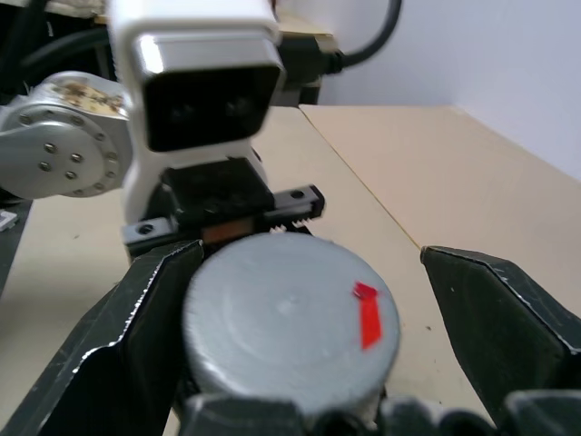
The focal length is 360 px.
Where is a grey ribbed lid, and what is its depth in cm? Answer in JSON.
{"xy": [270, 308], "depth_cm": 7.6}
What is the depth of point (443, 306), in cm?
8.9
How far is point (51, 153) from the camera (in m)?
0.176
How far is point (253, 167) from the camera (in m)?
0.148
